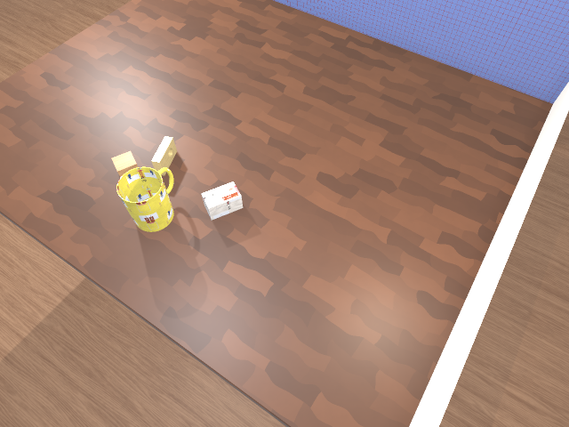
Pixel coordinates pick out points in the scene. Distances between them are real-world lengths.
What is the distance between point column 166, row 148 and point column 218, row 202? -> 0.223 m
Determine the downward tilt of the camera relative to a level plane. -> 56 degrees
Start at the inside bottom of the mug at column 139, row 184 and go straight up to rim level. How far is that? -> 0.120 m
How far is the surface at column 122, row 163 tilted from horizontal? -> 1 degree
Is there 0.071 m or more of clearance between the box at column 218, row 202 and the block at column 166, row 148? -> yes
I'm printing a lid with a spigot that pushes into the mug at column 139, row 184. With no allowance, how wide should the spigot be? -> 0.095 m
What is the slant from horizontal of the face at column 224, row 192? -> 0 degrees
